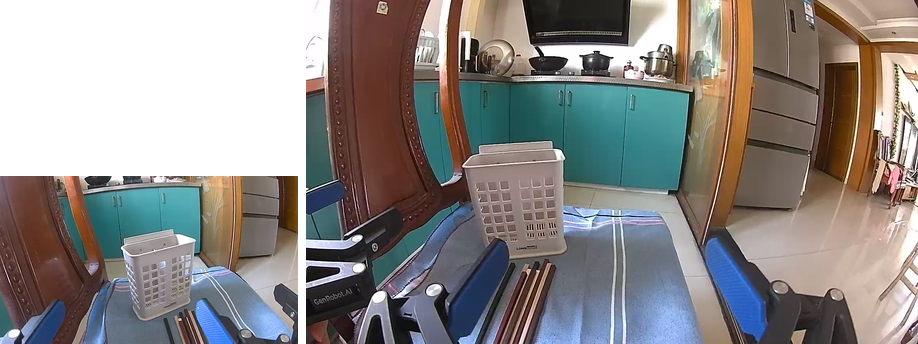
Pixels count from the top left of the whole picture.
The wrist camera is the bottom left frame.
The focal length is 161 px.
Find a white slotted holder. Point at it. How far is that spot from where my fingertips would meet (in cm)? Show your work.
Where the fingertips would meet: at (130, 296), depth ~ 13.1 cm
White slotted holder: at (158, 276), depth ~ 29.8 cm
Ahead = object depth - fingertip depth = 29.8 - 13.1 = 16.7 cm
Right of the fingertips ~ 5.4 cm
Down from the fingertips ~ 0.5 cm
Distance = sqrt(ahead**2 + right**2 + down**2) = sqrt(16.7**2 + 5.4**2 + 0.5**2) = 17.6 cm
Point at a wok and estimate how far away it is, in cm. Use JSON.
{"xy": [97, 179], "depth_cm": 155.9}
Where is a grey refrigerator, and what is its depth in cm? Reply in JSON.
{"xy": [256, 191], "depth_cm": 117.0}
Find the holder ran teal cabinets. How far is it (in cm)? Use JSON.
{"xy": [142, 215], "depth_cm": 153.2}
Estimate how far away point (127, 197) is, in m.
1.473
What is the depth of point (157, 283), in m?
0.302
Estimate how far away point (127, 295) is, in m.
0.406
